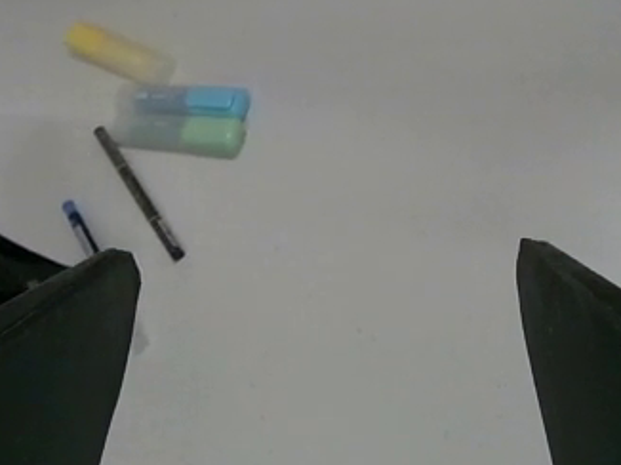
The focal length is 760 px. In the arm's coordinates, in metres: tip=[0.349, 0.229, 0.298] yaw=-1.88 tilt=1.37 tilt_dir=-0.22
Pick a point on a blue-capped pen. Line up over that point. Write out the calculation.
Blue-capped pen: at (79, 227)
Spot straight below the gripper: (571, 436)
Error right in the picture ≈ -0.330 m
Error up in the picture ≈ 0.164 m
Picture right, in the arm's axes = (cos(yaw), sin(yaw)) = (cos(-1.88), sin(-1.88)) = (-0.304, -0.953)
Picture up, in the arm's axes = (-sin(yaw), cos(yaw)) = (0.953, -0.304)
Move = error right × picture right + error up × picture up = -0.330 × (-0.304, -0.953) + 0.164 × (0.953, -0.304) = (0.257, 0.265) m
New position = tip + move = (0.349, 0.229) + (0.257, 0.265) = (0.606, 0.494) m
Length of the move = √(0.257² + 0.265²) = 0.369 m
Already lined up (within 0.02 m)? 0.369 ≥ 0.02, so no
